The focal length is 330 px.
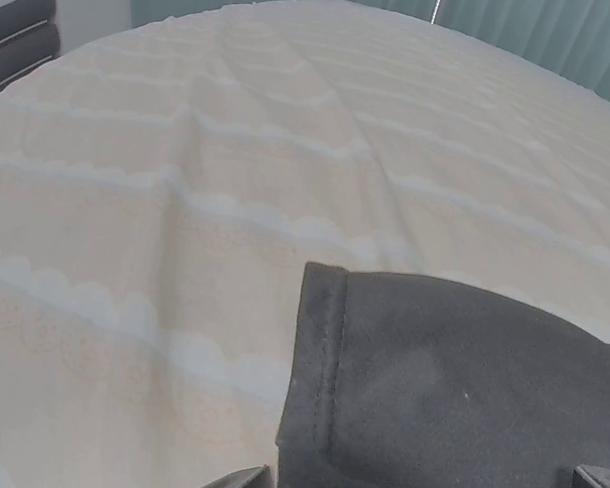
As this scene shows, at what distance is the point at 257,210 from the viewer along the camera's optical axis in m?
0.169

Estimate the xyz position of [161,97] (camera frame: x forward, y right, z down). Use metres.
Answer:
(0.270, -0.120, -0.119)

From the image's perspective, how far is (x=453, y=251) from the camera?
15.6cm

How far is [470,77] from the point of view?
1.448 feet

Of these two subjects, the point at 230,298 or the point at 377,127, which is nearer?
the point at 230,298

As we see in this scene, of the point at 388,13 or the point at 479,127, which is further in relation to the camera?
the point at 388,13

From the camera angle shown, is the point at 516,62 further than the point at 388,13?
No

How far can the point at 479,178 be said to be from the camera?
213mm

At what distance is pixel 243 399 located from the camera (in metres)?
0.101

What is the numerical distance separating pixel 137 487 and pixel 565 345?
6.11 inches

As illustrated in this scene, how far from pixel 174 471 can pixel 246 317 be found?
58mm

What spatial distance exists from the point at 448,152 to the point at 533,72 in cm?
79.6

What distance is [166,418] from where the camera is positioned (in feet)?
0.309

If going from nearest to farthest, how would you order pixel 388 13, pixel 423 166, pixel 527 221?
1. pixel 527 221
2. pixel 423 166
3. pixel 388 13

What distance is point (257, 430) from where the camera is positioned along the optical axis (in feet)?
0.306

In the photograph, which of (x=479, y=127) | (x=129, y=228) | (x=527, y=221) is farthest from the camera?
(x=479, y=127)

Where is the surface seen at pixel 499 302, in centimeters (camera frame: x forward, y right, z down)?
(10.8, 7.3, 2.0)

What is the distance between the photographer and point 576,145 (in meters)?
0.318

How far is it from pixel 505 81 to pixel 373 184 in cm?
50.6

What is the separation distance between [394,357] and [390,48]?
542 millimetres

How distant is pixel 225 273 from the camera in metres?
0.140

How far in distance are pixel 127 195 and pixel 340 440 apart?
0.161 meters

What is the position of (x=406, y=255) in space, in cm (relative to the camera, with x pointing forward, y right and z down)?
(14.8, 4.6, 0.5)
